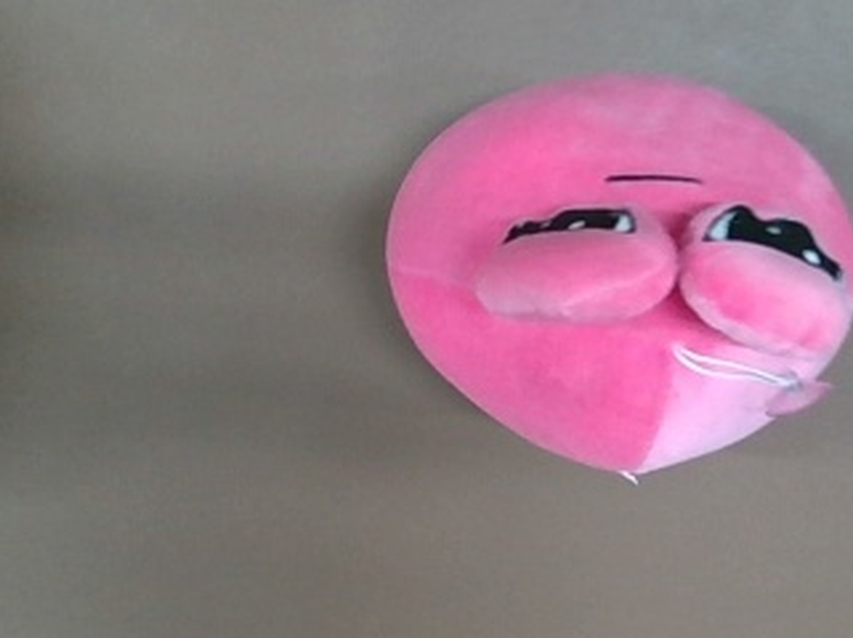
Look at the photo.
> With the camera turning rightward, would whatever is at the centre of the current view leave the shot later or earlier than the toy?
earlier
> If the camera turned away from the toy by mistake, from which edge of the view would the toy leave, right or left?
right
